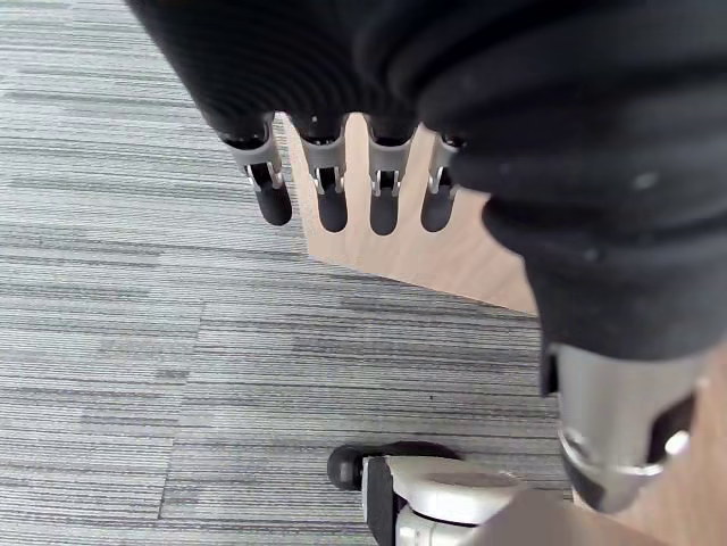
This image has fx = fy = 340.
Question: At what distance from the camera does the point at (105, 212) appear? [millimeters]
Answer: 619 millimeters from the camera.

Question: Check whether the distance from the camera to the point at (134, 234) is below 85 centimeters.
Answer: yes

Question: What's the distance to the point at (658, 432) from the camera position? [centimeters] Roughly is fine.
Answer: It's roughly 7 centimeters from the lens.

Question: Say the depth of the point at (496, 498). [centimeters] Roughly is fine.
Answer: Its depth is about 25 centimeters.

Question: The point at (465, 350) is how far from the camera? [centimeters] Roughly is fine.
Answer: Looks like 57 centimeters.

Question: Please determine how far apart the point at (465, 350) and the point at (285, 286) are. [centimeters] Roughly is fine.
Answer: Straight line: 32 centimeters.

